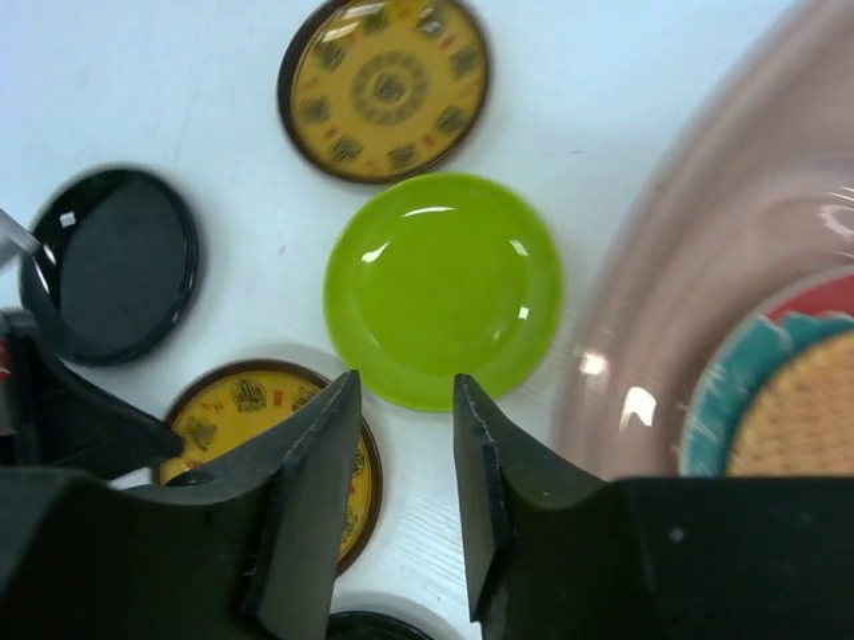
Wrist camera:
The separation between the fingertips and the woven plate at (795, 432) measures twenty-two centimetres.
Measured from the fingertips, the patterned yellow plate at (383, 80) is twenty-nine centimetres away.
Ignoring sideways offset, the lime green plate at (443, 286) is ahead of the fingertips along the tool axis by fifteen centimetres.
